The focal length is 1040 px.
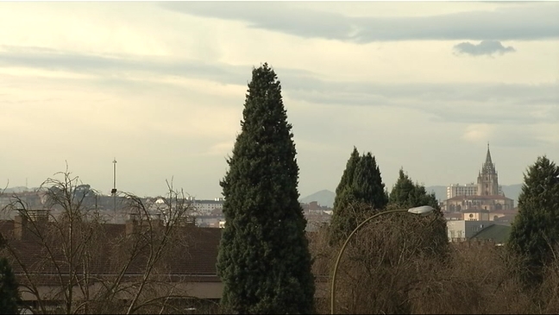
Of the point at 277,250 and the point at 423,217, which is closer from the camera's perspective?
the point at 277,250

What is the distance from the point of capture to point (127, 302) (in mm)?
38781

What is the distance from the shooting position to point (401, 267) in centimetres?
4228

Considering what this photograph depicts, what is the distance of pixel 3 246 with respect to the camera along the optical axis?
36.7 meters

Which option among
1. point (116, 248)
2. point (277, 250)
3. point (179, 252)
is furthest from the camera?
point (179, 252)

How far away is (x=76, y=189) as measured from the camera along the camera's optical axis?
4006cm

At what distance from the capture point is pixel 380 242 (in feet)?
156

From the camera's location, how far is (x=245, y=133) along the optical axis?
36.5 m

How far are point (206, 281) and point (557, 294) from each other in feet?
56.4

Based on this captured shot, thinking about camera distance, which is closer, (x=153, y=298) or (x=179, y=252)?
(x=153, y=298)

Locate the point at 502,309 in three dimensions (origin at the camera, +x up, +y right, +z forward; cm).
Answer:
(-601, 883, 4116)

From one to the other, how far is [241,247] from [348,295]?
287 inches

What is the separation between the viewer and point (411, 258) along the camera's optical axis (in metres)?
46.7

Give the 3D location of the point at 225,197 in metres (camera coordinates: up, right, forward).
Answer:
(-1.39, -1.89, 36.47)

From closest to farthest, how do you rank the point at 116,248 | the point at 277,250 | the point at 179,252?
the point at 277,250
the point at 116,248
the point at 179,252

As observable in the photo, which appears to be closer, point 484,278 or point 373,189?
point 484,278

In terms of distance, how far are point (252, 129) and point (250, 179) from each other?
5.96ft

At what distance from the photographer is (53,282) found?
44812mm

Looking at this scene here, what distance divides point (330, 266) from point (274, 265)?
11017mm

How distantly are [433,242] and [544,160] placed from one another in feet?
35.3

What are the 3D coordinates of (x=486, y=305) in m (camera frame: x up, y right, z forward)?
(-5.76, 8.07, 40.56)

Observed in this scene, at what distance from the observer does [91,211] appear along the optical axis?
4331cm

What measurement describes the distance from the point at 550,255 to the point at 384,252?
15646mm
